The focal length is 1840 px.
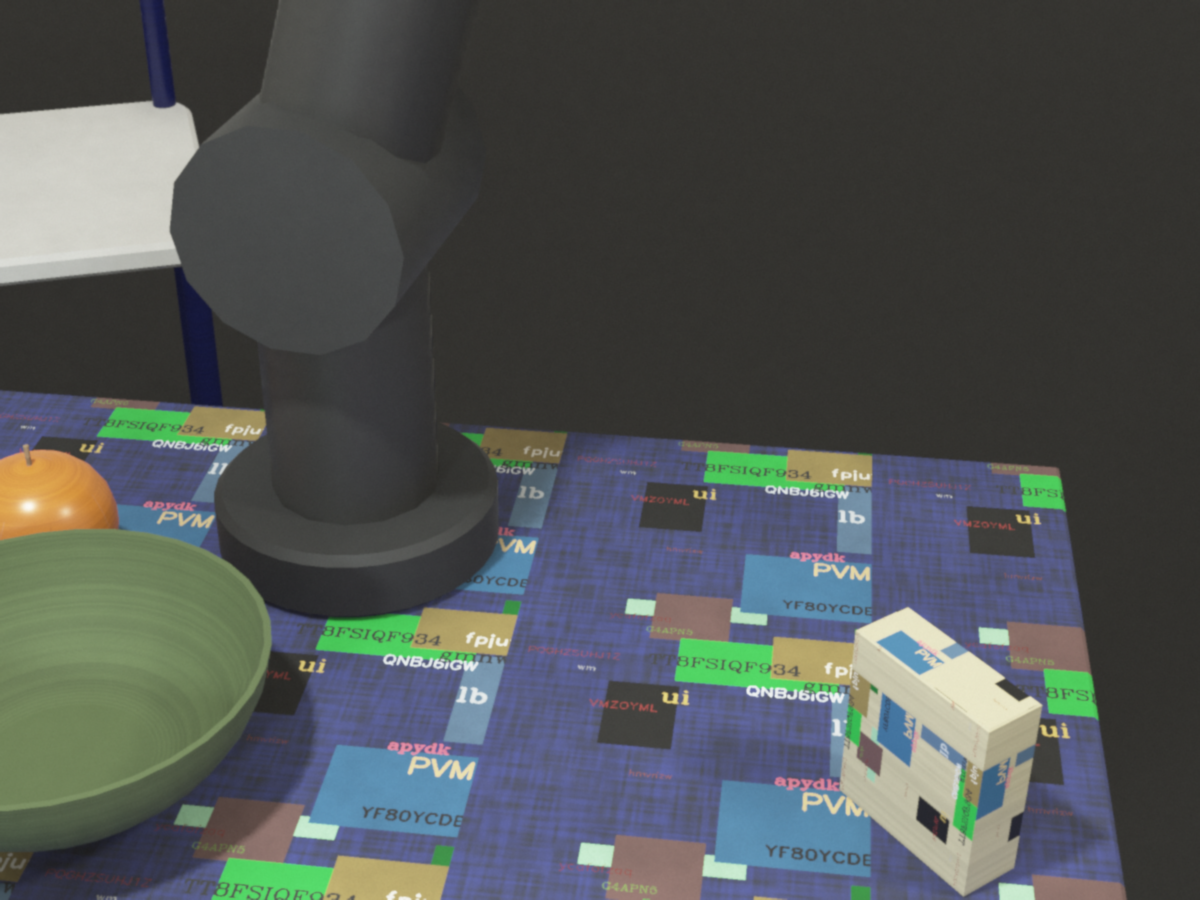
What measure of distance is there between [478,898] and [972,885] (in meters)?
0.188

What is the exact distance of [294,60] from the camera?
733 millimetres

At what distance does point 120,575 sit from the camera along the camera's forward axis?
80.3 centimetres

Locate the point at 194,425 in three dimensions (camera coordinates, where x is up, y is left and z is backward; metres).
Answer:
(0.013, 0.218, -0.987)

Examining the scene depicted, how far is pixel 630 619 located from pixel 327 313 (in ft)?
0.660

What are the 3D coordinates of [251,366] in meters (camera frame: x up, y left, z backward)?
(0.120, 0.499, -2.635)

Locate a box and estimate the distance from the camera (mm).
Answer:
[938, 749], 683 mm

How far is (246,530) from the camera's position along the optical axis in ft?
2.761

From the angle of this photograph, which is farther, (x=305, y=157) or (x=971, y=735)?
(x=305, y=157)

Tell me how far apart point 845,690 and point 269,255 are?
30.9 cm

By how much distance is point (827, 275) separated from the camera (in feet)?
9.497

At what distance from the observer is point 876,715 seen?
2.330ft

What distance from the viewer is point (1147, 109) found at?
3.502 metres

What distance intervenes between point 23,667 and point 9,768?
56 millimetres

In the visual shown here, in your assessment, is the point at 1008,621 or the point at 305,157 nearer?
the point at 305,157

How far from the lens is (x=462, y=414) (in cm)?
252.6

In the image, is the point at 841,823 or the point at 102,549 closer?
the point at 841,823

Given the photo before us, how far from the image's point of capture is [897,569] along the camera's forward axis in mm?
879
